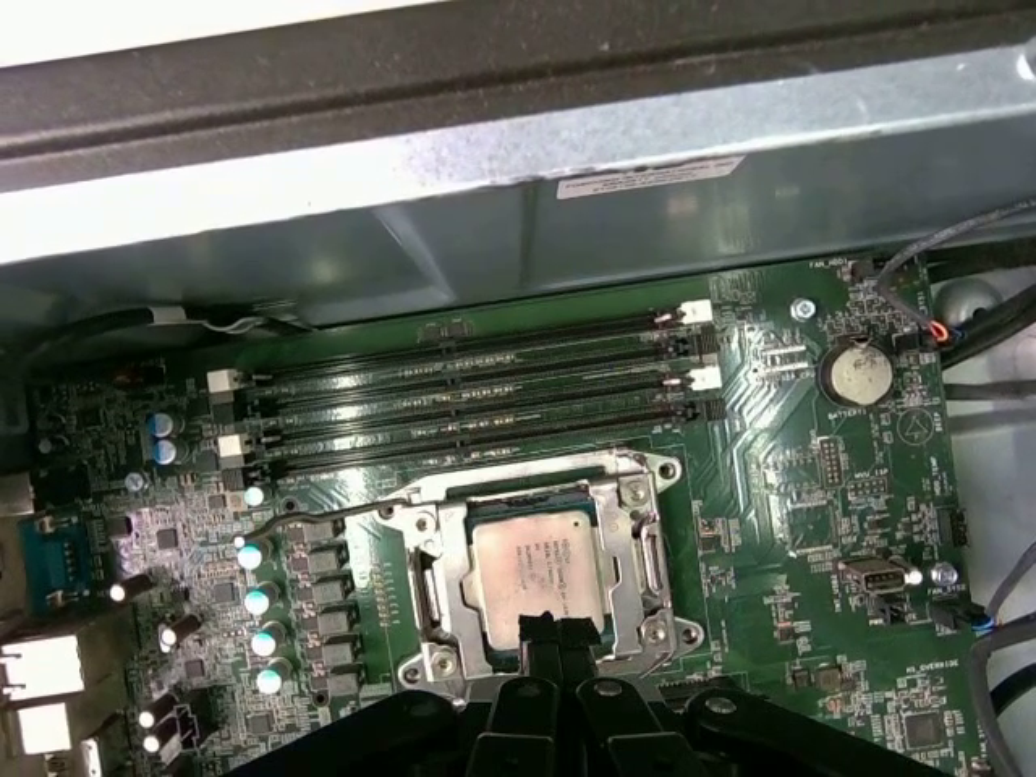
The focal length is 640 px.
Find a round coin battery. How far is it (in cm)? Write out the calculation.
Location: (857, 373)
Endpoints: (831, 399), (881, 349)
Span in pixels = sqrt((881 - 831)**2 + (399 - 349)**2) = 71 px
True span ~ 2.3 cm
Depth = focal length * true span / span in pixels = 640 * 2.3 / 71 = 20.7 cm
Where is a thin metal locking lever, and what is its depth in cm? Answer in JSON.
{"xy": [348, 512], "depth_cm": 21.1}
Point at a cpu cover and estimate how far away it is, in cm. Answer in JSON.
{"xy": [646, 559], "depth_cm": 20.7}
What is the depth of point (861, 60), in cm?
6.3
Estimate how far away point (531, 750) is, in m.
0.088
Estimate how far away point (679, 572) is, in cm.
21.3
